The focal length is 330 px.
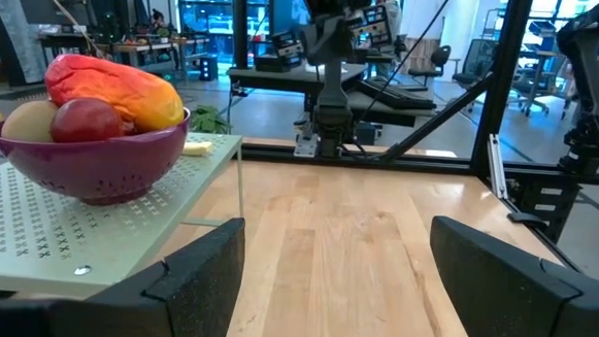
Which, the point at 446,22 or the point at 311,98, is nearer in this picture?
the point at 311,98

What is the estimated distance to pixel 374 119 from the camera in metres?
1.17

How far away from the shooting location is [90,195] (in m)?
0.26

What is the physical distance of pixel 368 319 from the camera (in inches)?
14.78

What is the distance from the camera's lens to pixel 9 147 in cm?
23.3

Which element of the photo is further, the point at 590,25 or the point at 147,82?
the point at 590,25

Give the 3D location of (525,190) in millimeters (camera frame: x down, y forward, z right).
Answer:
(51, 772, 534)

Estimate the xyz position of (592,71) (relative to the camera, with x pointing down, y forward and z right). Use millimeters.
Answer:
(-207, 695, 626)

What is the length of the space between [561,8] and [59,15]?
6597mm

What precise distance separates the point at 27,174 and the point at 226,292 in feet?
0.80

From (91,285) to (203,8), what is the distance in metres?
5.62

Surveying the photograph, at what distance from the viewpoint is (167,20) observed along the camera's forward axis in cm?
502.8

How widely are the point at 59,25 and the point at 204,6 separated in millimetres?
1932

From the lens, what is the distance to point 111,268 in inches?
8.60

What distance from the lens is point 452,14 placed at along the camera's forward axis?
14.914 ft

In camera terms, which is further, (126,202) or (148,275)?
(126,202)

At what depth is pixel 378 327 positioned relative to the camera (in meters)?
0.37
